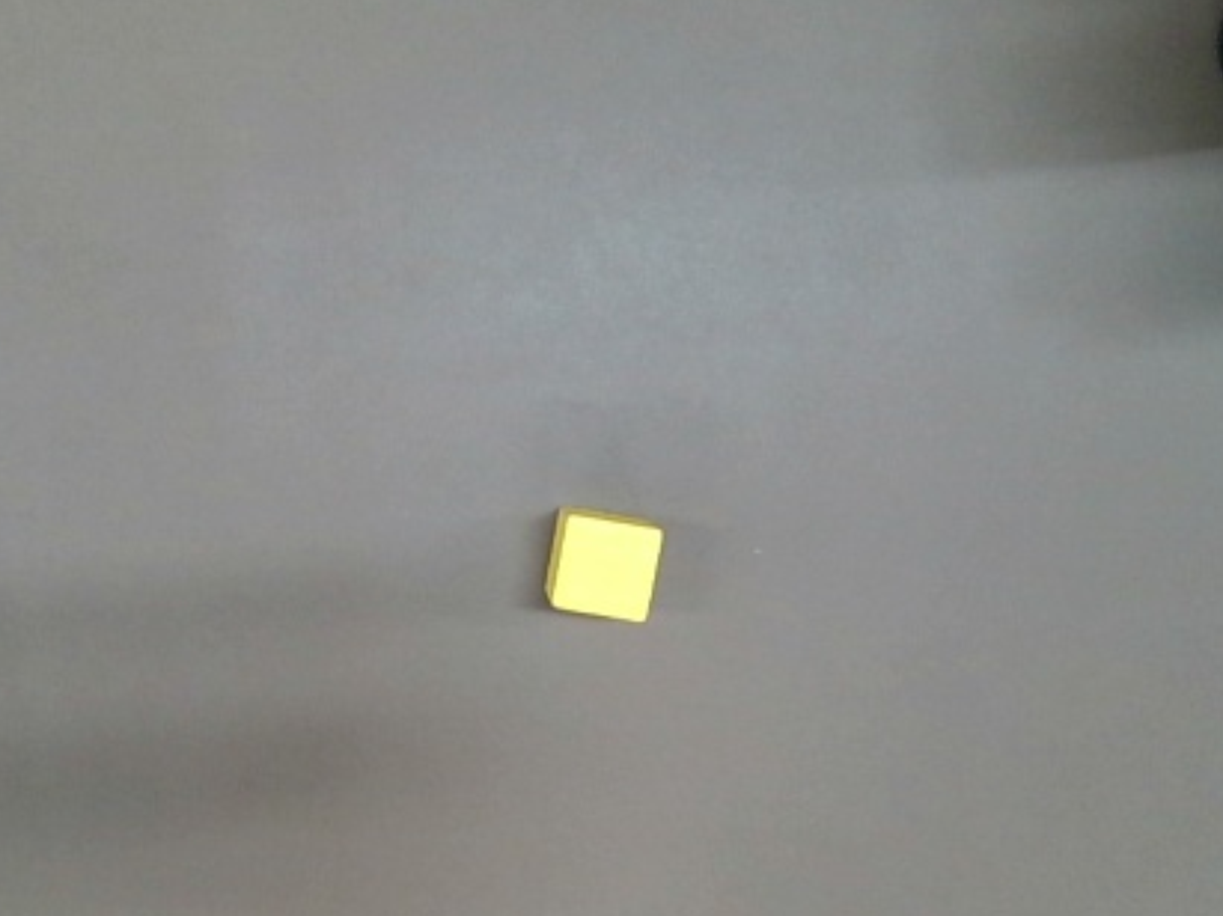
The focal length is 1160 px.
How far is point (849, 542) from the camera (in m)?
0.642
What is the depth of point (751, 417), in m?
0.631
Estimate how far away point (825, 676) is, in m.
0.653
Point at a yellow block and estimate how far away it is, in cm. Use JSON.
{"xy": [605, 560], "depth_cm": 59.7}
